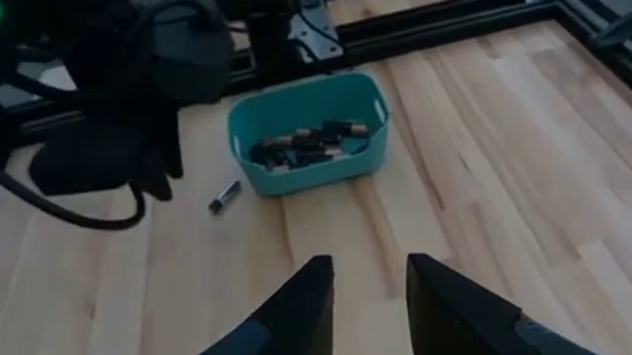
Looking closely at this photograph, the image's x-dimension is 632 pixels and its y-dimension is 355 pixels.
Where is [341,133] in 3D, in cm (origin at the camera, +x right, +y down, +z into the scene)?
(2.8, -4.7, 51.4)

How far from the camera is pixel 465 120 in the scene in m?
0.511

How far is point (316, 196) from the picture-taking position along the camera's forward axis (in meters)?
0.470

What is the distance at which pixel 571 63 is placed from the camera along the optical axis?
1.796ft

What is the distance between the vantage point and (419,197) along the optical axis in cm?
44.8

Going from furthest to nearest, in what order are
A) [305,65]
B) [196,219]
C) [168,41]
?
[305,65]
[196,219]
[168,41]

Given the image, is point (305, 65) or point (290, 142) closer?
point (290, 142)

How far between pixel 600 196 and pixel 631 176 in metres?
0.039

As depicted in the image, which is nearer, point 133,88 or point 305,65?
point 133,88

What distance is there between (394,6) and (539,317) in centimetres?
49.1

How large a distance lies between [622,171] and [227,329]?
0.378 meters

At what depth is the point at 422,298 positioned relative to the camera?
0.089 meters

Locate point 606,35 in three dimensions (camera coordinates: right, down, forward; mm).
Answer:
(321, -157, 525)

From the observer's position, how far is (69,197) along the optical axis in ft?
1.727

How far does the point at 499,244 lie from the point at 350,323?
0.470 feet

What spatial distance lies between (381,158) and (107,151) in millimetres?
266

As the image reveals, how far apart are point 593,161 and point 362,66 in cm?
29.1

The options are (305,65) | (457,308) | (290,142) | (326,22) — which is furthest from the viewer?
(326,22)

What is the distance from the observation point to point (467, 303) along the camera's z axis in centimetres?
7.8

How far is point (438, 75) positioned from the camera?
0.573 meters

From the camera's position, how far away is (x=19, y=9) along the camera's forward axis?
0.244 meters

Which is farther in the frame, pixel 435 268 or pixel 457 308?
pixel 435 268

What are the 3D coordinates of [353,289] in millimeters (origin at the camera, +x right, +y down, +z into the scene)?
(31, 94, 393)
